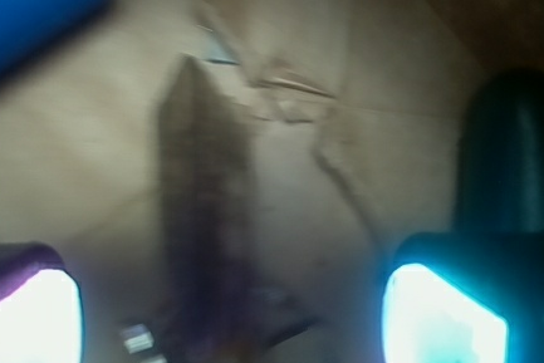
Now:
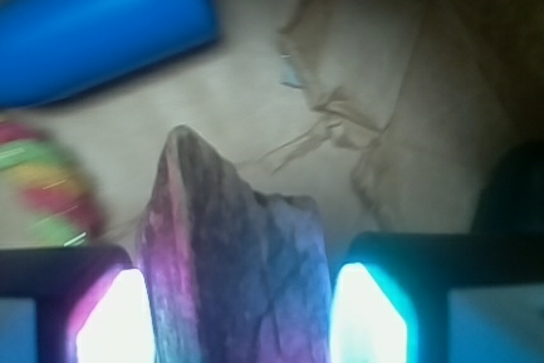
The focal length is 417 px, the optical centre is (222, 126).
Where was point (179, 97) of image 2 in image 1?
[78, 103]
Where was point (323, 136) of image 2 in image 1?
[270, 116]
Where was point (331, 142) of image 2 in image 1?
[280, 121]
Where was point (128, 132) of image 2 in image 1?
[18, 163]
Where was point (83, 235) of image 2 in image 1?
out of view
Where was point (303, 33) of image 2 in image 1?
out of view
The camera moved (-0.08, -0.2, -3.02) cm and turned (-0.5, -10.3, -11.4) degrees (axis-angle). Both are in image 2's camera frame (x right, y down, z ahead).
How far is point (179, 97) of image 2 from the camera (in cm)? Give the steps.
Same point in image 1: (78, 103)
Lens distortion: small
With the camera's turn undone = (78, 103) rotated by (0.5, 10.3, 11.4) degrees = (165, 81)
Disparity in y = 81 − 97 = -16 px
Pixels from centre = 81 − 126 = -45 px
Depth = (focal length × move down − pixels from centre × move ahead) ÷ disparity = (417 × (-0.2) − (-45) × (-3.02)) ÷ (-16) = (-83.4 − 135.9) ÷ (-16) = -219.3 ÷ (-16) = 13.7 cm
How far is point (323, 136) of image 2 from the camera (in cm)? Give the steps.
Same point in image 1: (270, 116)
Lens distortion: small
With the camera's turn undone = (270, 116) rotated by (0.5, 10.3, 11.4) degrees = (349, 130)
Disparity in x = 349 − 323 = 26 px
Pixels from centre = 349 − 222 = 127 px
Depth = (focal length × move right − pixels from centre × move ahead) ÷ disparity = (417 × (-0.08) − 127 × (-3.02)) ÷ 26 = (-33.36 − (-383.54)) ÷ 26 = 350.18 ÷ 26 = 13.5 cm
